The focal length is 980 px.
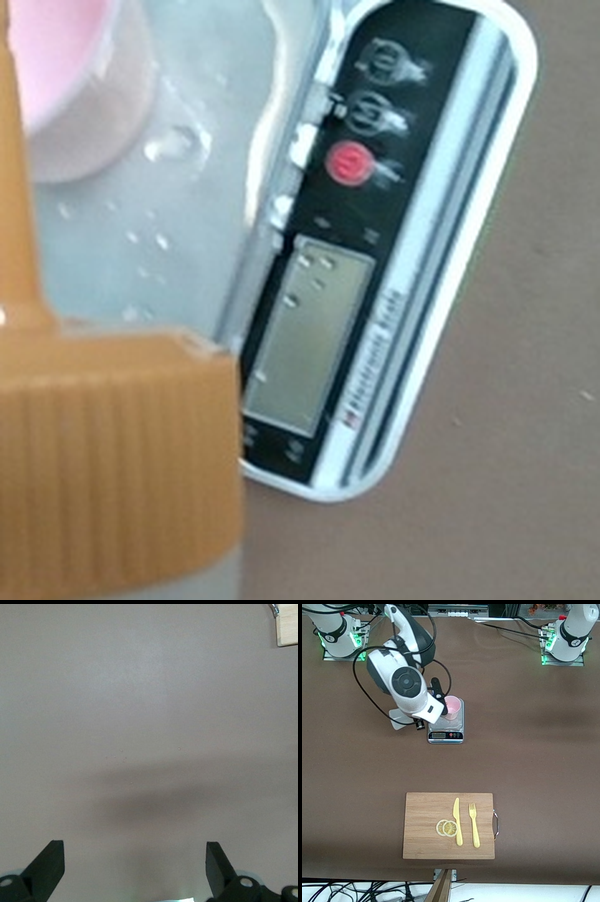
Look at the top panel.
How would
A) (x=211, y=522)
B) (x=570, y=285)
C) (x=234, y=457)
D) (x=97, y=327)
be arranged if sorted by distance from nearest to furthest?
(x=211, y=522), (x=234, y=457), (x=97, y=327), (x=570, y=285)

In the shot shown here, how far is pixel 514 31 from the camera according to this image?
29.0cm

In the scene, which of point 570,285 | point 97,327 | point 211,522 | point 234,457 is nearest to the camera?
point 211,522

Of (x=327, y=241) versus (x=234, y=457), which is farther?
(x=327, y=241)

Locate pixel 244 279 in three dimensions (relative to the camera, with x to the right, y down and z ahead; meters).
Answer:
(-0.016, -0.005, 0.281)

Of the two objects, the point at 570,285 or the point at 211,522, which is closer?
the point at 211,522

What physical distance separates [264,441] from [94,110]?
112 millimetres

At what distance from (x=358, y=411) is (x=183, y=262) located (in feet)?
0.218

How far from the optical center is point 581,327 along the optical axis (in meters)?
0.308

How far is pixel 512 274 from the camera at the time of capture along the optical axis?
30.9cm

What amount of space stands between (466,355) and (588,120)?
2.94 inches

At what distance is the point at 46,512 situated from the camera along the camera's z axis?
7.1 cm

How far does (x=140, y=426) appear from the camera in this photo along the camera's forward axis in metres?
0.079

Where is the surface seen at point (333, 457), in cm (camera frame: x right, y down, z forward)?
(0.9, 4.6, 29.0)

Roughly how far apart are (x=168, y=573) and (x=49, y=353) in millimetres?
21

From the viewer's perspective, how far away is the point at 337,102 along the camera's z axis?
290 mm

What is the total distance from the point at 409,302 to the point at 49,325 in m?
0.186

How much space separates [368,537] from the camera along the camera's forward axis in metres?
0.310

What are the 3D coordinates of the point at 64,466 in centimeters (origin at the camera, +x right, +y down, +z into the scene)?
(-1.8, 1.3, 7.2)

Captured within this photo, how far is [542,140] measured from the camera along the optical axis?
0.309 meters

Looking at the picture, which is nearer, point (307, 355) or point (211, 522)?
point (211, 522)

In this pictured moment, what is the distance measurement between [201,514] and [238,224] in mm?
107

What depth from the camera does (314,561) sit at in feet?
1.021
